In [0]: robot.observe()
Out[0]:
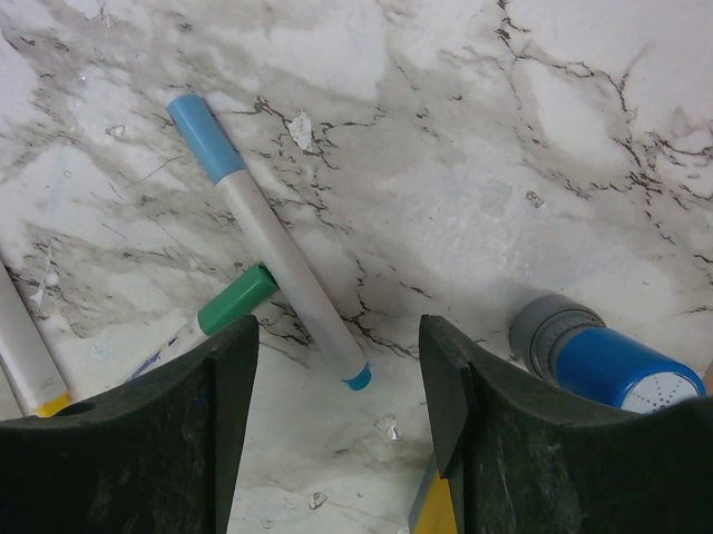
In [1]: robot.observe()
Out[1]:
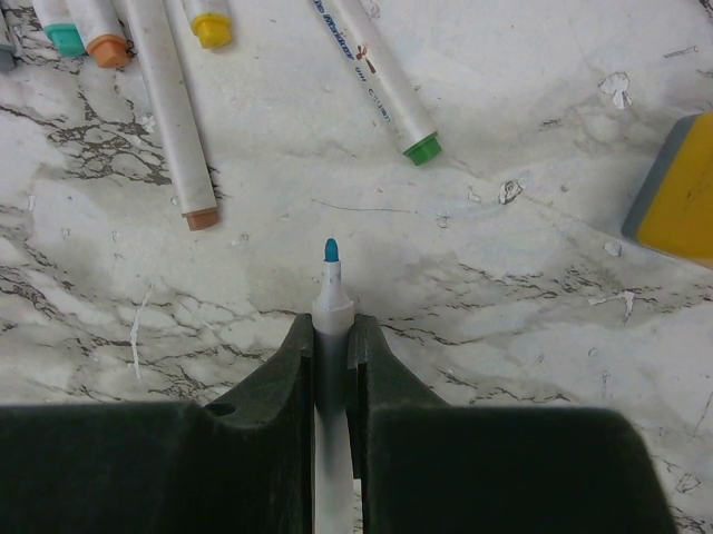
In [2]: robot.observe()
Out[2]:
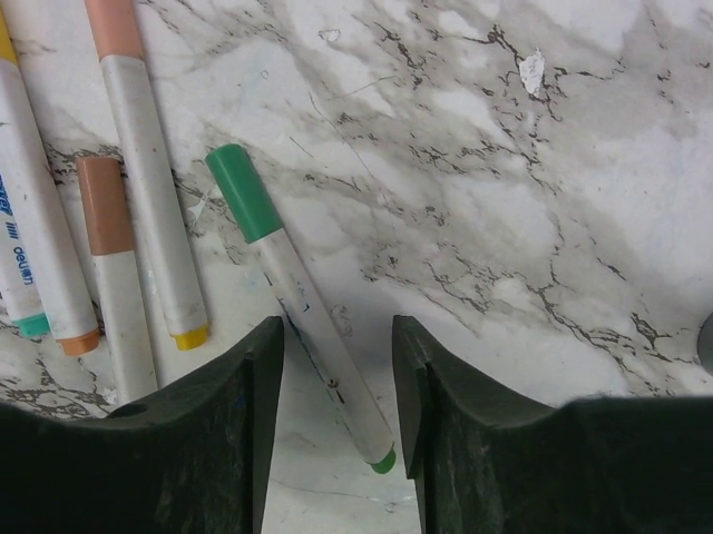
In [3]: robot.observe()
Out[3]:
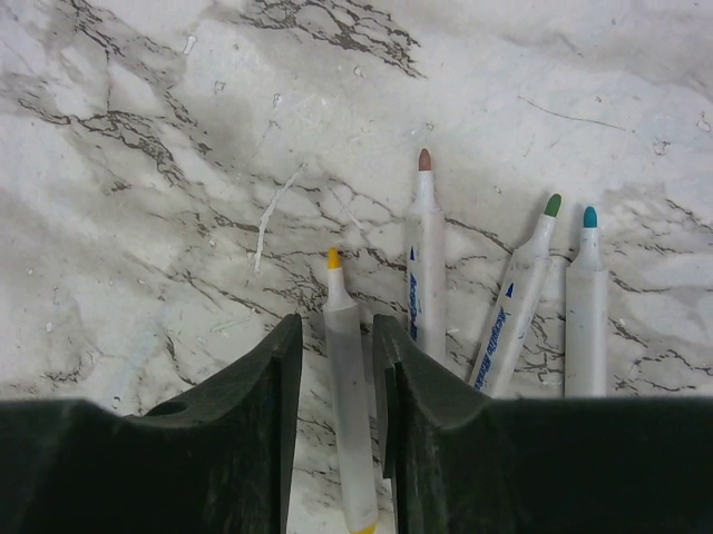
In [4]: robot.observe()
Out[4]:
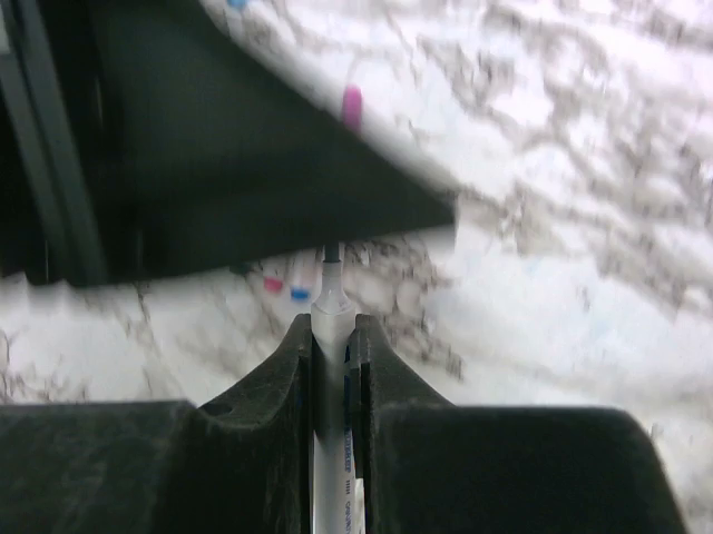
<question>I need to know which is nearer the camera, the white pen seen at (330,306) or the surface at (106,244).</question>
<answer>surface at (106,244)</answer>
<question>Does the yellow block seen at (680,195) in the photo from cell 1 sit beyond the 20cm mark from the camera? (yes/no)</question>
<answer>No.</answer>
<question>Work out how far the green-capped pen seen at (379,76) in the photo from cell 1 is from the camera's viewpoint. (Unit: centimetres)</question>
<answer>13.9</answer>
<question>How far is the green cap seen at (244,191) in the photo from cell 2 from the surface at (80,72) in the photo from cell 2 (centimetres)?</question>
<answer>6.5</answer>
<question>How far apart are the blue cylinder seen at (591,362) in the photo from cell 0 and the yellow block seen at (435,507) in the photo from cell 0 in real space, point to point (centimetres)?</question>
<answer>8.7</answer>
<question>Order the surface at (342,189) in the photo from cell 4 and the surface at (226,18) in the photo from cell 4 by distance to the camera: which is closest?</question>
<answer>surface at (342,189) in the photo from cell 4</answer>
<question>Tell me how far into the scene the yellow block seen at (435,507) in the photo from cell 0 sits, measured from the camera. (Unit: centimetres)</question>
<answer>17.0</answer>
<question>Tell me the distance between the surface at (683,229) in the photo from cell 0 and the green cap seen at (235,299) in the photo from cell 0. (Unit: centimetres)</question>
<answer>17.5</answer>
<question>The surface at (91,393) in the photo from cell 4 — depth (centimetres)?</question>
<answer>27.9</answer>
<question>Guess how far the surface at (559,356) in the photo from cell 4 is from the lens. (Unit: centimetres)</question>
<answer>24.5</answer>
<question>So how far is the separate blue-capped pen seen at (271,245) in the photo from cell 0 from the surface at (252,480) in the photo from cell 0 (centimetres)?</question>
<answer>10.2</answer>
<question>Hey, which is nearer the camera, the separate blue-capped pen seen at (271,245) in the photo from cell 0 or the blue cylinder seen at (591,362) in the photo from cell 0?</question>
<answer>blue cylinder</answer>
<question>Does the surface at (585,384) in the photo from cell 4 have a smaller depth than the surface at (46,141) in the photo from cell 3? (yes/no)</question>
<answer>No.</answer>
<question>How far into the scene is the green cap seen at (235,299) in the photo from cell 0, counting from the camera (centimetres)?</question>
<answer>16.1</answer>
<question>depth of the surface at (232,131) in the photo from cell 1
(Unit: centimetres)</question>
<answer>15.5</answer>
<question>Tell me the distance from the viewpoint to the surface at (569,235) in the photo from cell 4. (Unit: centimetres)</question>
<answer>25.5</answer>
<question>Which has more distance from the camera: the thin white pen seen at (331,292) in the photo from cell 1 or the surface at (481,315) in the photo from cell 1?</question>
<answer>surface at (481,315) in the photo from cell 1</answer>
